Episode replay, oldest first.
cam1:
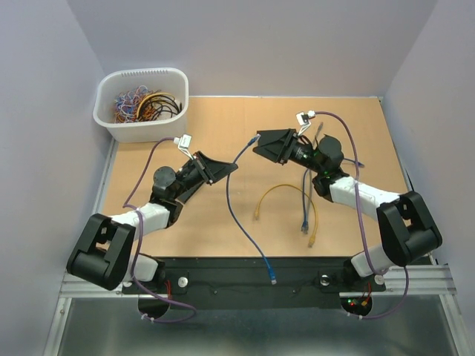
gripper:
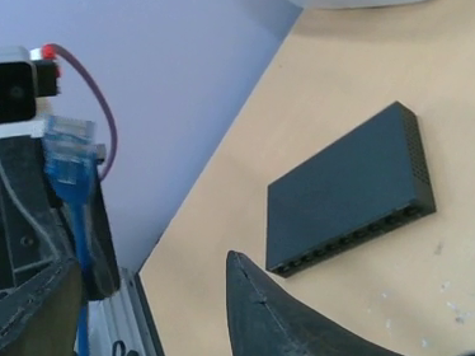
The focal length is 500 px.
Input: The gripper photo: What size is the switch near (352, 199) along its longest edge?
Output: The length of the switch near (352, 199) is about 15.7 cm.
